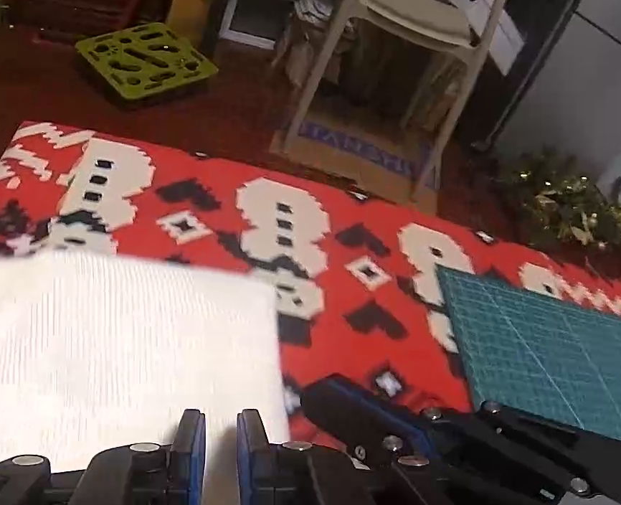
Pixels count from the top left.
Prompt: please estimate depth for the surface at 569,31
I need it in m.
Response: Approximately 1.373 m

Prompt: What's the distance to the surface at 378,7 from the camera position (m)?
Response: Approximately 1.134 m

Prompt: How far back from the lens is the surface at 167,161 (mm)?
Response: Approximately 374 mm

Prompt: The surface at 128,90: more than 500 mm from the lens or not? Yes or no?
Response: Yes

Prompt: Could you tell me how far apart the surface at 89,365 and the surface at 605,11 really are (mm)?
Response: Approximately 1705 mm

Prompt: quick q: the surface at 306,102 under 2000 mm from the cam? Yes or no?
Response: Yes

